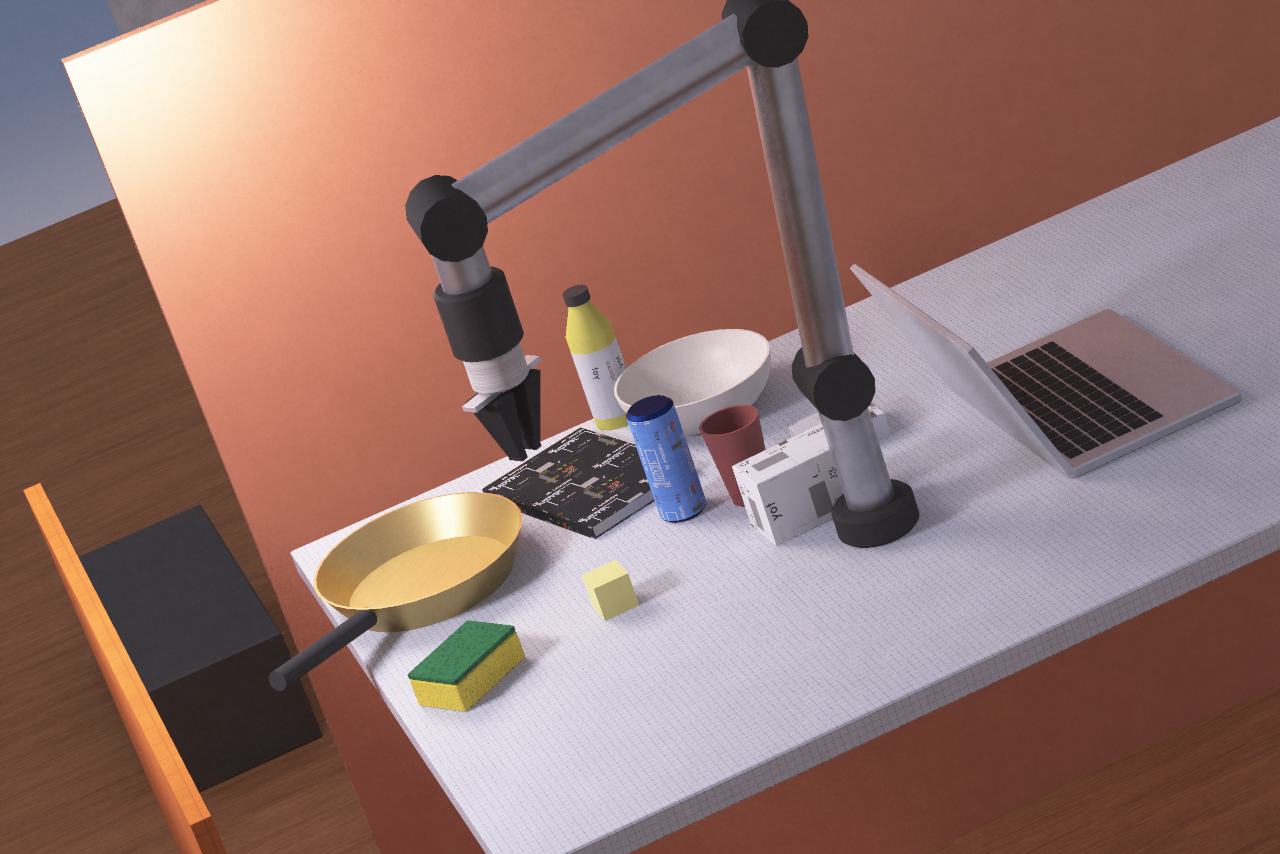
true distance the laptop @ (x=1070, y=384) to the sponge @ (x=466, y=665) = 0.73 m.
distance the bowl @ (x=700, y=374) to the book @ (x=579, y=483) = 0.24 m.
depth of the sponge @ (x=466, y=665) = 3.49 m.
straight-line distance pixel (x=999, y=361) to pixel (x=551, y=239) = 0.68 m.
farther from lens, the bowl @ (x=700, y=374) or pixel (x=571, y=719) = The bowl @ (x=700, y=374).
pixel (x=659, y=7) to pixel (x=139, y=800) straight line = 1.92 m.
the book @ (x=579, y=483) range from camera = 3.85 m.
